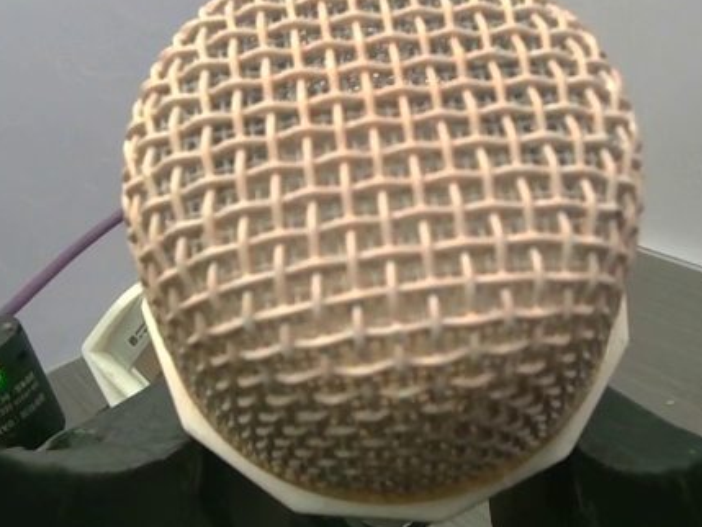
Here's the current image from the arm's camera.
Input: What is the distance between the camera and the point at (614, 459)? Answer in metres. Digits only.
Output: 0.07
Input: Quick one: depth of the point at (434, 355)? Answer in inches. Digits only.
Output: 2
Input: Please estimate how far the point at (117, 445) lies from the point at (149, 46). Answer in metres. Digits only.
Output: 0.77
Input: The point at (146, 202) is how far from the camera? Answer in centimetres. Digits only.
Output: 6
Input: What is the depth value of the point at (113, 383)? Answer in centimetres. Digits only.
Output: 25
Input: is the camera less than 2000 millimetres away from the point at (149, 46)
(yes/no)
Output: Yes
